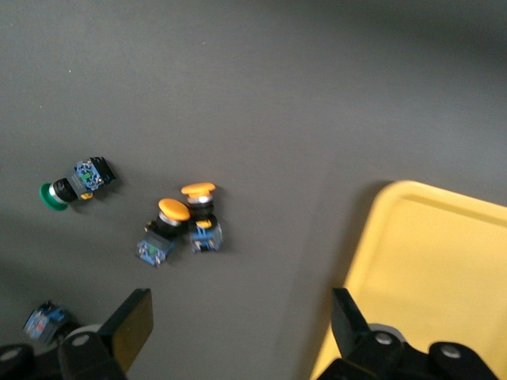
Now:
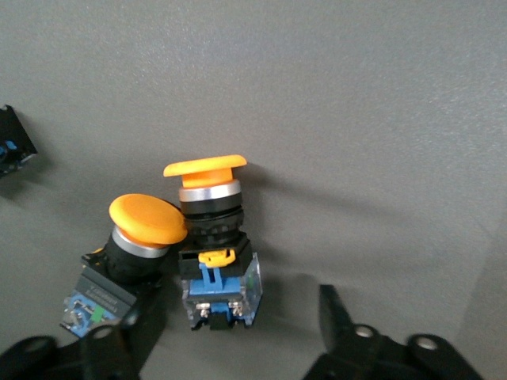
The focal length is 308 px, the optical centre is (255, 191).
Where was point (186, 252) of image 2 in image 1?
[191, 222]
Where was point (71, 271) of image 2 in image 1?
[132, 234]
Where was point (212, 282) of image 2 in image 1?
[202, 233]
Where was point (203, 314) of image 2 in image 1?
[198, 246]
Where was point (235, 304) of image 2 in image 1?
[210, 242]
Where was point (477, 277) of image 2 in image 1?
[307, 231]
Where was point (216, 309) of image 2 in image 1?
[203, 244]
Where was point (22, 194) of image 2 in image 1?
[107, 198]
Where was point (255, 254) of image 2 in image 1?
[218, 224]
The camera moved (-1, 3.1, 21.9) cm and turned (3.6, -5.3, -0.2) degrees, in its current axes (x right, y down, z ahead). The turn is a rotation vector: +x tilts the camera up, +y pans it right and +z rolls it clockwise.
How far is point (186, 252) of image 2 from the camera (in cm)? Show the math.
In image 1: (191, 222)
Lens distortion: small
With the camera's turn undone = (191, 222) rotated by (-3.6, 5.3, 0.2) degrees = (220, 241)
Disparity in x = 220 - 186 = 34 px
Pixels from centre = 220 - 255 = -35 px
Depth = (focal length * move right - pixels from centre * move ahead) / disparity = (308 * (-1) - (-35) * 21.9) / 34 = (-308 - (-766.5)) / 34 = 458.5 / 34 = 13.5 cm
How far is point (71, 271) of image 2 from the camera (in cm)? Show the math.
In image 1: (132, 234)
Lens distortion: small
With the camera's turn undone = (132, 234) rotated by (-3.6, 5.3, 0.2) degrees = (163, 252)
Disparity in x = 163 - 71 = 92 px
Pixels from centre = 163 - 255 = -92 px
Depth = (focal length * move right - pixels from centre * move ahead) / disparity = (308 * (-1) - (-92) * 21.9) / 92 = (-308 - (-2014.8)) / 92 = 1706.8 / 92 = 18.6 cm
